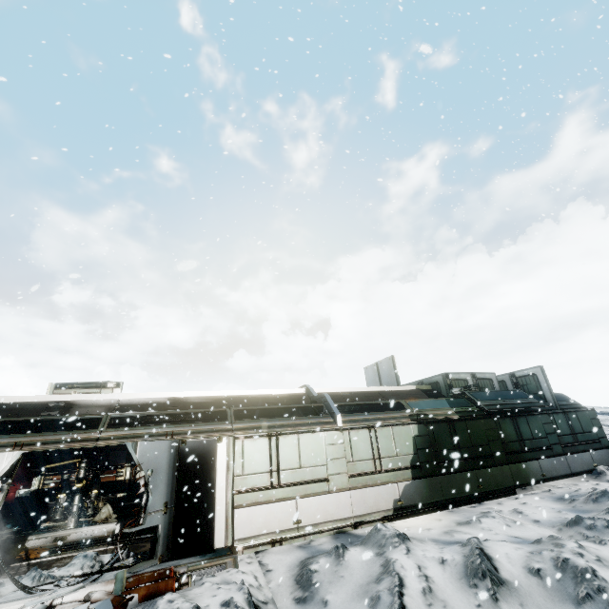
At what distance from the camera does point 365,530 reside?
9.16 metres

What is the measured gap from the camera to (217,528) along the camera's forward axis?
817 cm

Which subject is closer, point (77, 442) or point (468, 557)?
point (468, 557)

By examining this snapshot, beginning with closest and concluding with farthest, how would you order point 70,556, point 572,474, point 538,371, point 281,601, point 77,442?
point 281,601 < point 77,442 < point 70,556 < point 572,474 < point 538,371

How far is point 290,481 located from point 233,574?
271cm

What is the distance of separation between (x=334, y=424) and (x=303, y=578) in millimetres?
4556

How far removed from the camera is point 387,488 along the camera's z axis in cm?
1009

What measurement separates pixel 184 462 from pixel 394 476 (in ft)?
22.4

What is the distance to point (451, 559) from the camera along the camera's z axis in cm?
650

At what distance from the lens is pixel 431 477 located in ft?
35.4

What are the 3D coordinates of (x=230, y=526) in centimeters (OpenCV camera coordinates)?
(-201, 605, 830)

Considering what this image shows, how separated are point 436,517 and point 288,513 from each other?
4960 millimetres

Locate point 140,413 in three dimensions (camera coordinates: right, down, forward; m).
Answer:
(-5.10, 3.38, 9.45)

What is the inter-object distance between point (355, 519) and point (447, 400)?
6.97 m

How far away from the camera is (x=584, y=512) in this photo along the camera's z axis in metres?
9.48

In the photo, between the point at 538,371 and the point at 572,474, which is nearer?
the point at 572,474

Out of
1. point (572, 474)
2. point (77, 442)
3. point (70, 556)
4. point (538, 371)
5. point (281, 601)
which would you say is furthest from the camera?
point (538, 371)

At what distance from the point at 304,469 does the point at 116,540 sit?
26.7 feet

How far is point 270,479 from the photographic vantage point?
898cm

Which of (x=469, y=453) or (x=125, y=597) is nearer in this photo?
(x=125, y=597)

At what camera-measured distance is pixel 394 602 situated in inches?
209

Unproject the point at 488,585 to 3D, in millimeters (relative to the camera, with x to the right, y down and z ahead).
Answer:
(3496, 5339, 5781)

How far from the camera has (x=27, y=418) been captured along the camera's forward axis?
8.48 m
